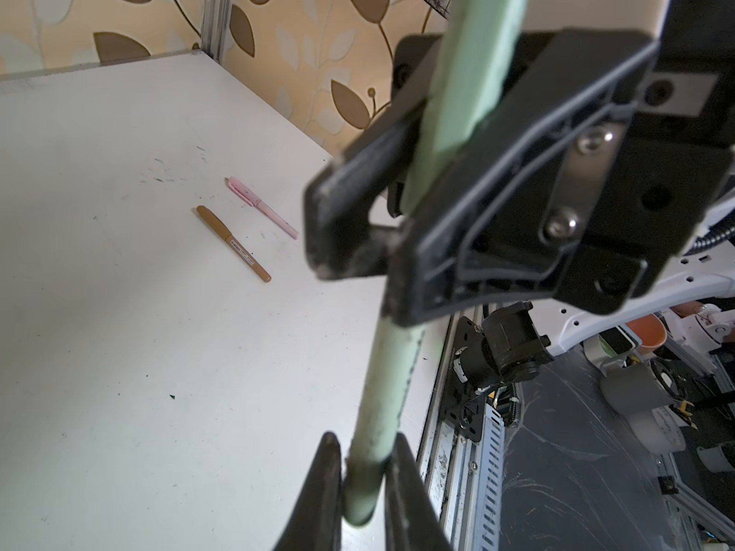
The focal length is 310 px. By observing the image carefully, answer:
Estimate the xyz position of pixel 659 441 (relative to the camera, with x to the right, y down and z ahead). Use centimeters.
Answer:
(59.1, 31.4, 62.9)

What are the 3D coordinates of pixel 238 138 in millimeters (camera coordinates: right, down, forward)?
(-234, -231, 552)

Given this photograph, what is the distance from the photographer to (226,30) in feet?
2.20

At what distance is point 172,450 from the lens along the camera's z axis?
28.2cm

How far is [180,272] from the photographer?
373 millimetres

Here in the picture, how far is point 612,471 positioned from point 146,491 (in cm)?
70.3

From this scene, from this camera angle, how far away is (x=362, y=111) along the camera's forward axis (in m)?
0.66

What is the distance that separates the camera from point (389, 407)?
0.07 m

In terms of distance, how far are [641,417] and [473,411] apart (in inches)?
17.80

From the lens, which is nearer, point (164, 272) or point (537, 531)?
point (164, 272)

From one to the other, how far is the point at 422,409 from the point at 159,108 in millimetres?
608

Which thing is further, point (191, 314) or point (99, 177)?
point (99, 177)

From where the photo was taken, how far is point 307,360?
0.39 meters

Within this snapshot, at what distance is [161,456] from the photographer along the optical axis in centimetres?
27.6

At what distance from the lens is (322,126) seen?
28.06 inches

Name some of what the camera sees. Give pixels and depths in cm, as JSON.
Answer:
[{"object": "green pen", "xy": [381, 381], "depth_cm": 7.0}, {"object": "pink pen", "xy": [262, 207], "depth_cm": 48.4}, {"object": "brown pen", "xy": [234, 243], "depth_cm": 42.2}]

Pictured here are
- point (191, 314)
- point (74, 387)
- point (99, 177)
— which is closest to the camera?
point (74, 387)

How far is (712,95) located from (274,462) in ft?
1.23
